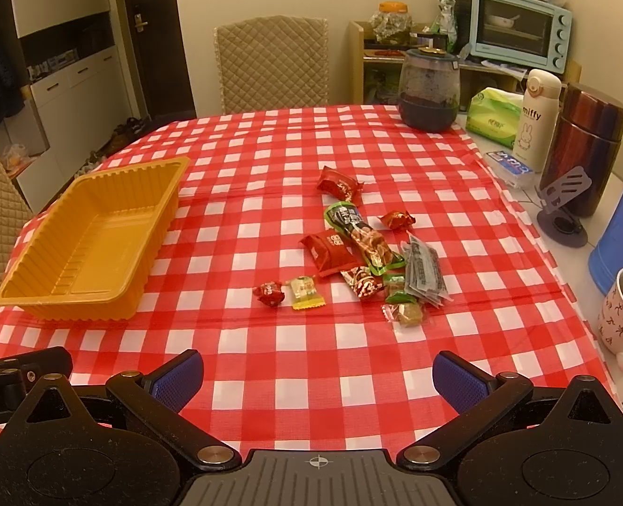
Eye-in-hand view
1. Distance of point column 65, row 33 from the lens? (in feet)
About 6.0 feet.
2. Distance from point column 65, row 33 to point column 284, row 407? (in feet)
About 10.2 feet.
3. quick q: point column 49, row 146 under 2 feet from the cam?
No.
